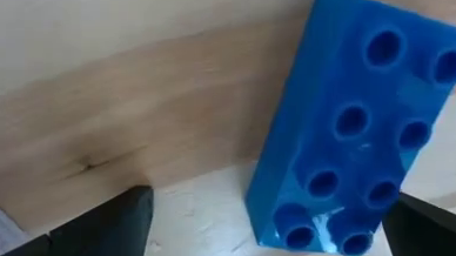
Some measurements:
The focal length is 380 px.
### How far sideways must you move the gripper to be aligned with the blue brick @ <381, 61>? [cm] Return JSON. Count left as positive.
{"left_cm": -1.9}

